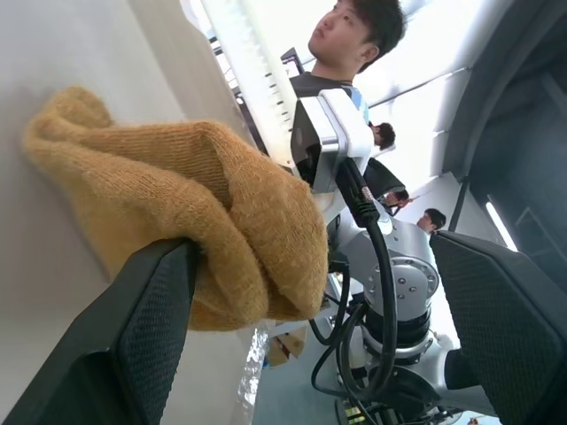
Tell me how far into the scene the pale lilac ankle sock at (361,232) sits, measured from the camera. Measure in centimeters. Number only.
not in view
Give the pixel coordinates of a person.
(354,36)
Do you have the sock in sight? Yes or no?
yes
